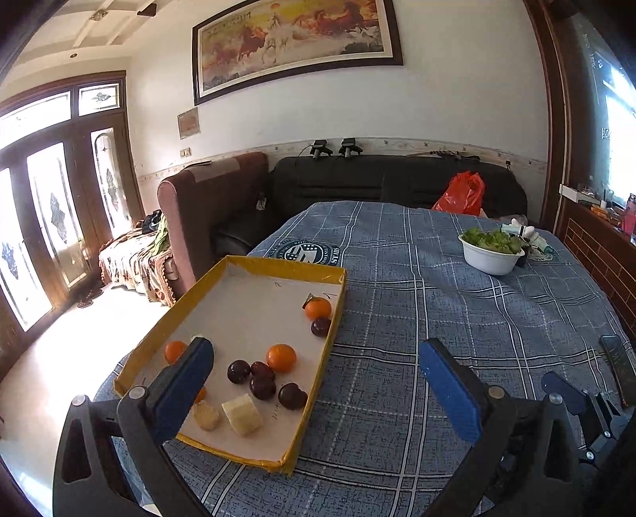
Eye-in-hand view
Operator: How long would a straight line from the red bag at (462, 196) to the orange at (281, 356) be, in m? Roughly is fine. Number only.
Robot: 1.16
Operator: Planning a pinch grasp: is the orange at (281, 356) narrower than the 0.07 m finger gap? Reply YES or NO.
Robot: YES
Operator: For my depth test, please say which of the red bag and the orange at (281, 356) is the farther object.
Robot: red bag
Operator: What's the depth of the yellow-rimmed tray in this frame, in m? Roughly is fine. Number only.
Robot: 0.38
